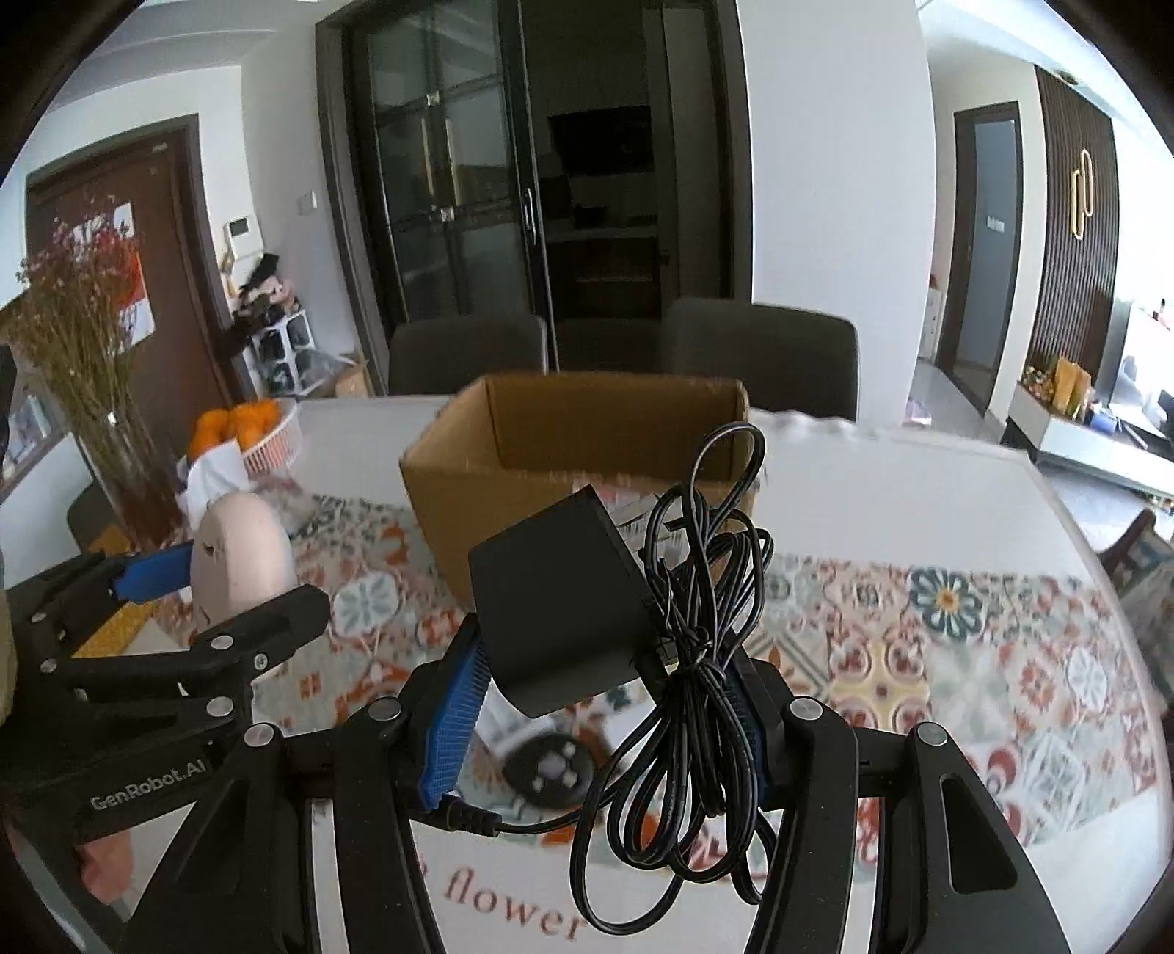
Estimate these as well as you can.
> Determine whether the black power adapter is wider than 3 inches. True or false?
False.
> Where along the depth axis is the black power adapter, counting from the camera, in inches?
Around 4.2 inches.
